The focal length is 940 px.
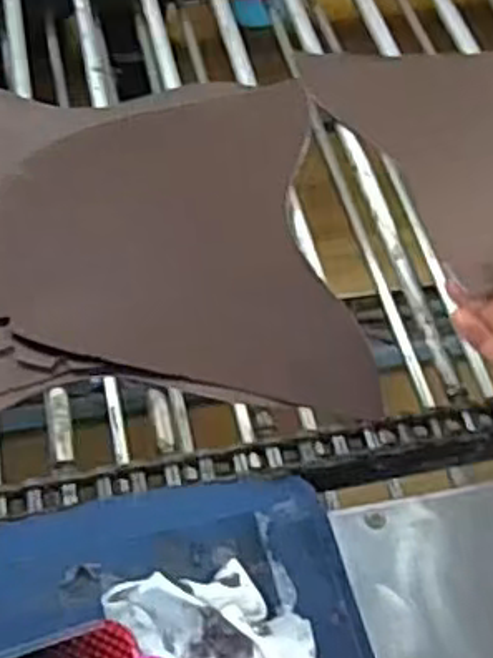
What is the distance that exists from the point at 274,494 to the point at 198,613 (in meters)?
0.107

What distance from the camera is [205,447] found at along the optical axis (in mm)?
540

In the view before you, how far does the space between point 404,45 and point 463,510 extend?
15.12 inches

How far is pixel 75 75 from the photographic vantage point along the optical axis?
685 millimetres

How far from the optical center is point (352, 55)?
71.5cm

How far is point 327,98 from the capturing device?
0.685 meters

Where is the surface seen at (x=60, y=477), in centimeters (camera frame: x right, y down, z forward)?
(-10.3, 8.1, 52.8)

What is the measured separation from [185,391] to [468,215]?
0.752 feet

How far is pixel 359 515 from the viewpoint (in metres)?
0.510

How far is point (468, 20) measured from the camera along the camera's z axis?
2.417 feet

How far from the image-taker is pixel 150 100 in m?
0.667

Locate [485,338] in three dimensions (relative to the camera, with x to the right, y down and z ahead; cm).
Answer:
(13.3, 0.4, 54.7)

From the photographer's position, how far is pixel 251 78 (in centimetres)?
70.5

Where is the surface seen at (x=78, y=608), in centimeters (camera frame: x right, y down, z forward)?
(-8.0, 13.1, 46.2)

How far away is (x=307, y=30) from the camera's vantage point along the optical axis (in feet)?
2.402

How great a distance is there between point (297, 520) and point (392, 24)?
426mm

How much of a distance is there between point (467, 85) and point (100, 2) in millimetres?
292
